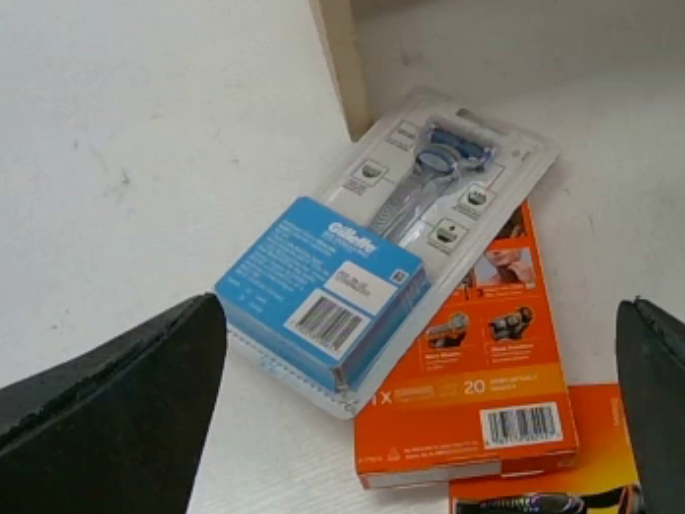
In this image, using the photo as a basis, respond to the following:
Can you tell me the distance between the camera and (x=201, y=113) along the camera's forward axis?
19.69 inches

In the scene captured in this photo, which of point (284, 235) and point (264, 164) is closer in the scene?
point (284, 235)

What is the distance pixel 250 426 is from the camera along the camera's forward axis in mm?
415

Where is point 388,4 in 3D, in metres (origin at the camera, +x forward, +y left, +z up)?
(0.517, -0.031, 0.170)

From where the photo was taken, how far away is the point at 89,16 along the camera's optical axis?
545 millimetres

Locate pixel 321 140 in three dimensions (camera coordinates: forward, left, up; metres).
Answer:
(0.480, 0.012, 0.072)

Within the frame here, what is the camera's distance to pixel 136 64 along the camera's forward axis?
523mm

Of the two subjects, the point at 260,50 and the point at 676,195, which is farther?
the point at 260,50

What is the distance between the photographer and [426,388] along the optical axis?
35.9 cm

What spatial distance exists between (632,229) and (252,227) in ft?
0.721

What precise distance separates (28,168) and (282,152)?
6.16 inches

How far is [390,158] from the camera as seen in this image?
0.437 metres

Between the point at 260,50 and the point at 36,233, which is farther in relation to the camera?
the point at 260,50

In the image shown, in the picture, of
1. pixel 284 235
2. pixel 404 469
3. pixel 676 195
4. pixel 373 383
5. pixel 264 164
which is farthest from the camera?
pixel 264 164

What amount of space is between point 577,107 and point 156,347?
0.399 metres

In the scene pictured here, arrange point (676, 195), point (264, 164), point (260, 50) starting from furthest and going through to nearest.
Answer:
point (260, 50) → point (264, 164) → point (676, 195)

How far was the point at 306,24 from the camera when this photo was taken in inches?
20.42

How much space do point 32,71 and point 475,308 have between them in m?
0.341

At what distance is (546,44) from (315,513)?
1.036 feet

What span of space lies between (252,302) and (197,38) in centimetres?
22.9

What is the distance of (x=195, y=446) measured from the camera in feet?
0.459

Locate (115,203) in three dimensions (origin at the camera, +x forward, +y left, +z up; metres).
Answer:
(0.481, 0.134, 0.032)

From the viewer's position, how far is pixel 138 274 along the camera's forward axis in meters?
0.460
